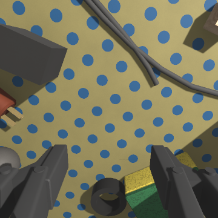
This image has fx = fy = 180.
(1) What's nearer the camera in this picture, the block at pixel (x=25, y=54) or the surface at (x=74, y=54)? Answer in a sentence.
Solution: The nearer to the camera, of the block at pixel (x=25, y=54) and the surface at (x=74, y=54), is the block at pixel (x=25, y=54).
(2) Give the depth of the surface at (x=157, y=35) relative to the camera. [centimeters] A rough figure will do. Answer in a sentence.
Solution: Relative to the camera, the surface at (x=157, y=35) sits at a depth of 18 centimeters.
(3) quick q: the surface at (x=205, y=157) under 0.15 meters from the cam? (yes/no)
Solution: no
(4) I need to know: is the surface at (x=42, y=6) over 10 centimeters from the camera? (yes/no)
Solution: yes
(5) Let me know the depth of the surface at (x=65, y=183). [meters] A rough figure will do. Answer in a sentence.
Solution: The surface at (x=65, y=183) lies at roughly 0.25 meters from the camera.
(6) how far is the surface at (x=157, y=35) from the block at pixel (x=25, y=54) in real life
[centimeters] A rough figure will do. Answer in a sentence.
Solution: Going straight from the block at pixel (x=25, y=54) to the surface at (x=157, y=35) covers 13 centimeters.
